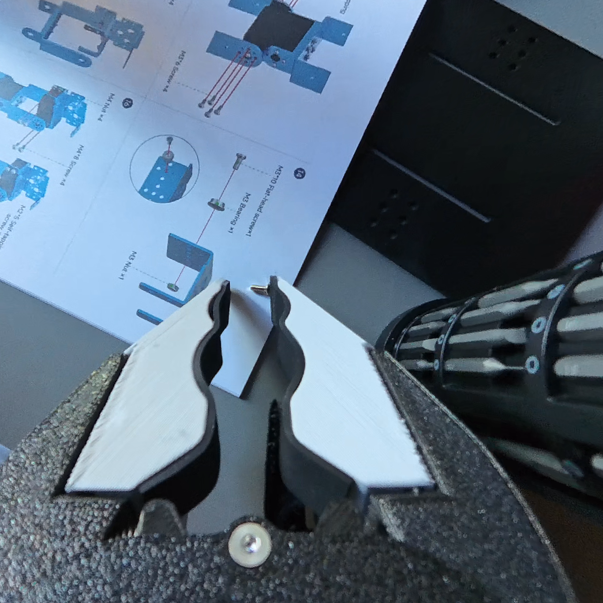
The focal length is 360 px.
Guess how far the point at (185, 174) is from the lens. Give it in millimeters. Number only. 160
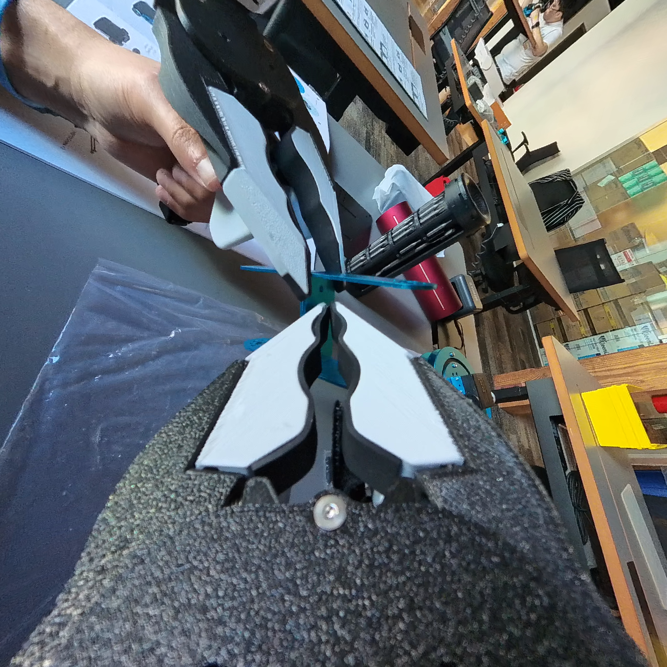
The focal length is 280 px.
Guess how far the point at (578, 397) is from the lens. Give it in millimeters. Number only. 1023
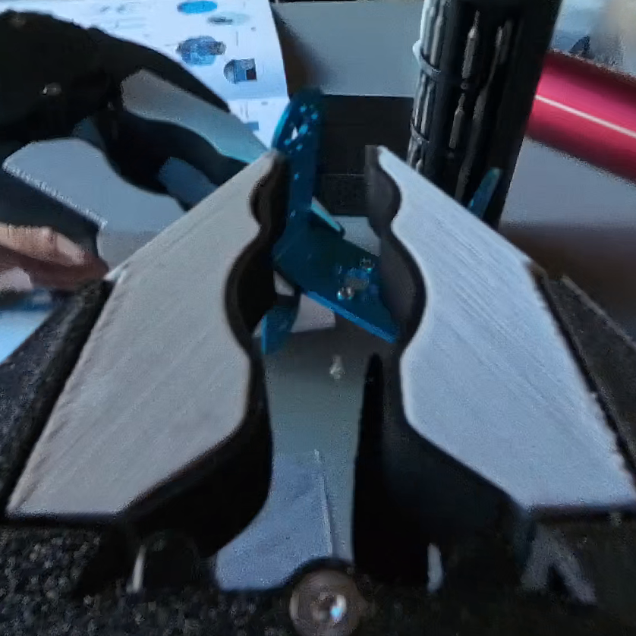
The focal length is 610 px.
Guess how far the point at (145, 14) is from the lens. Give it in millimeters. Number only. 516
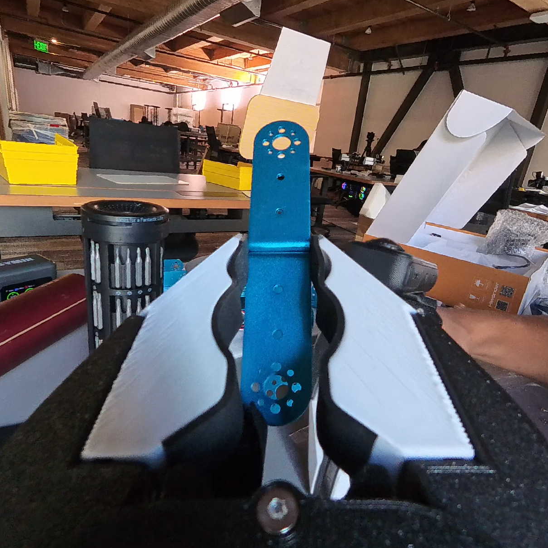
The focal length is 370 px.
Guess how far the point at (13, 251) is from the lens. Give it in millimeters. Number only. 2670
